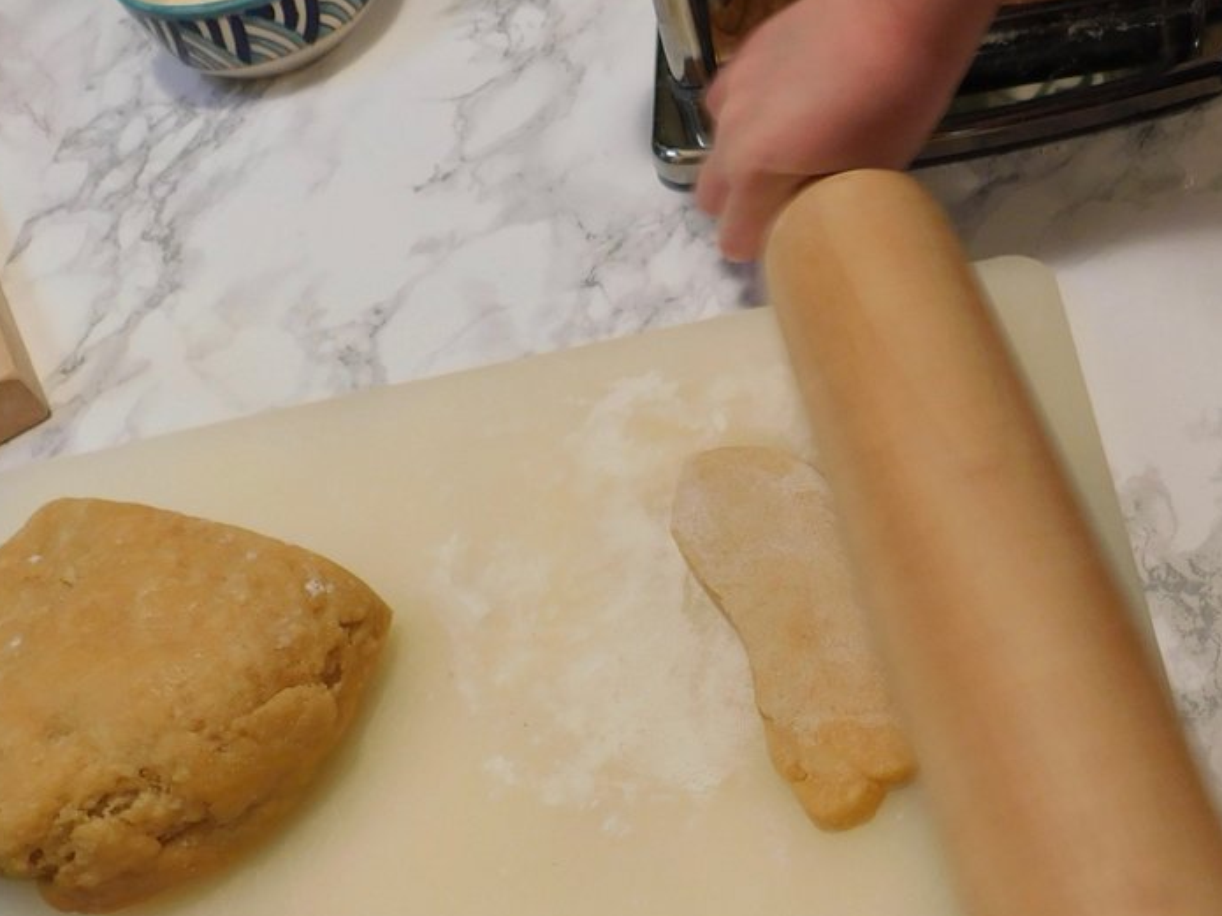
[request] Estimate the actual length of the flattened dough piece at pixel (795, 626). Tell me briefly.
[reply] Looks like 10.0 centimetres.
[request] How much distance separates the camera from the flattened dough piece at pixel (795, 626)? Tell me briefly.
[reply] The flattened dough piece at pixel (795, 626) sits about 51.5 centimetres away.
